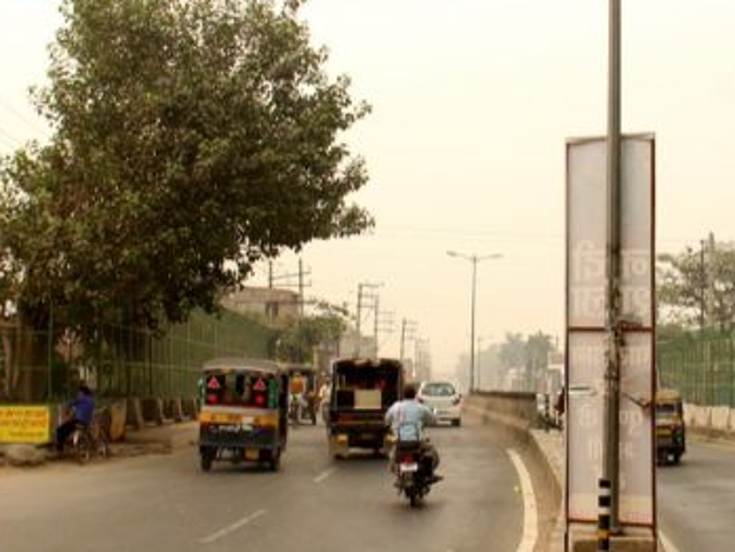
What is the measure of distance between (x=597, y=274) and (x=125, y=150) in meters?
21.0

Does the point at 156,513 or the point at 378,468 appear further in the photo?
the point at 378,468

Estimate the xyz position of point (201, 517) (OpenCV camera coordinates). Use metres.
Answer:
(-2.33, 3.41, 17.66)

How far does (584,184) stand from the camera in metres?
13.6

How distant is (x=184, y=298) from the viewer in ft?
119

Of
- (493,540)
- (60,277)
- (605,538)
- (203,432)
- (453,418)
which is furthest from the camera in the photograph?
(453,418)

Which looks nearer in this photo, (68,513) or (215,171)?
(68,513)

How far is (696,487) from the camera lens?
23.7 metres

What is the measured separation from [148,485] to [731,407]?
105ft

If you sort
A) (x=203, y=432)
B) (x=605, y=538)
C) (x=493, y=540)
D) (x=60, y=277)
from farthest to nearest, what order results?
(x=60, y=277) → (x=203, y=432) → (x=493, y=540) → (x=605, y=538)

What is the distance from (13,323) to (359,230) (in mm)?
9575

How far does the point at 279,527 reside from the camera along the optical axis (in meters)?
16.5

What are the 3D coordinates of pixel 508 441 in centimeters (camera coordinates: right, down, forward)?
(456, 534, 3964)

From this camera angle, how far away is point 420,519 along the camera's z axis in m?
17.8

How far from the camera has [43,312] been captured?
33.8 meters

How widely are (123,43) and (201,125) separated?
114 inches

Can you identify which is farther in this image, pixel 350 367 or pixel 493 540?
pixel 350 367

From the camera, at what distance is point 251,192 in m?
32.8

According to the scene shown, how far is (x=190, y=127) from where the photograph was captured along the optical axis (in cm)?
3236

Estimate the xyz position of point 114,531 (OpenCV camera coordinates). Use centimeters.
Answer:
(-317, 324, 1591)

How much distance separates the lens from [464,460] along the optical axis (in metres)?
31.3

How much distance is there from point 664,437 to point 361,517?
14.9 m

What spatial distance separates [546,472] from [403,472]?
18.1 feet
